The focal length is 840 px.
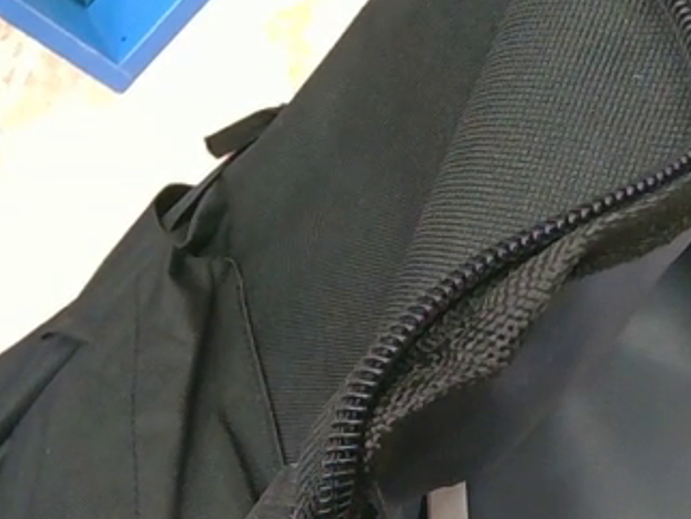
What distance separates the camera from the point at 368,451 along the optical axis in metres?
0.12

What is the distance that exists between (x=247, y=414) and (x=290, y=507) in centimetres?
15.5

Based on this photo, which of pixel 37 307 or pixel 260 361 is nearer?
pixel 260 361

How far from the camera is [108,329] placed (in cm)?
31.2

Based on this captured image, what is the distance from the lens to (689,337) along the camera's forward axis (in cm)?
23.9

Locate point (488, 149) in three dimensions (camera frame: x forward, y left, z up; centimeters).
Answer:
(13.5, -2.3, 1.7)

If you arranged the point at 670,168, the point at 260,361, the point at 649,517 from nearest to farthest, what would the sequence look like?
the point at 670,168
the point at 649,517
the point at 260,361

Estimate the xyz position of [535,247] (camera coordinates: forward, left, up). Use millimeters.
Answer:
(120, -27, 2)

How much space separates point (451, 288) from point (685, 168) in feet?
0.12

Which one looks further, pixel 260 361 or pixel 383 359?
pixel 260 361

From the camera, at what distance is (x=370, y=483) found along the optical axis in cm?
11.6

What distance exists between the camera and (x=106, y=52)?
44.0cm

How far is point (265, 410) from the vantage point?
0.864 feet

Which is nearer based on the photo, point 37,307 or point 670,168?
point 670,168

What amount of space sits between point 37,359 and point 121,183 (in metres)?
0.12

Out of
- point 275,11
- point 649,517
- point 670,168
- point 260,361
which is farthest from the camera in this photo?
point 275,11

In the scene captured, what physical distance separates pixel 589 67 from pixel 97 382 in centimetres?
21.8

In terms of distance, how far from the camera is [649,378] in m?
0.24

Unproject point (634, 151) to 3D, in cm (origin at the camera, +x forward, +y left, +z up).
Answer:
(12.1, -4.2, 1.5)

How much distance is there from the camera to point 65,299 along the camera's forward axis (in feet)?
1.39

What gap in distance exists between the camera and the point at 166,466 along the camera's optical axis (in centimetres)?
25.8

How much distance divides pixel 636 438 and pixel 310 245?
11.5 centimetres

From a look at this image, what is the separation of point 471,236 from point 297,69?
0.903 feet
